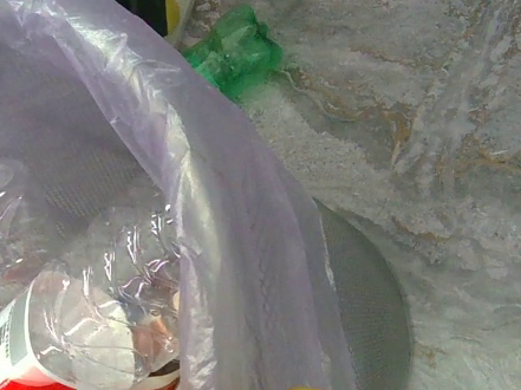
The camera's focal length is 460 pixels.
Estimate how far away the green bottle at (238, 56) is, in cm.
39.2
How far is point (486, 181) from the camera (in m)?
0.303
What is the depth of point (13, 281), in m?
0.268
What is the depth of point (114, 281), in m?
0.187
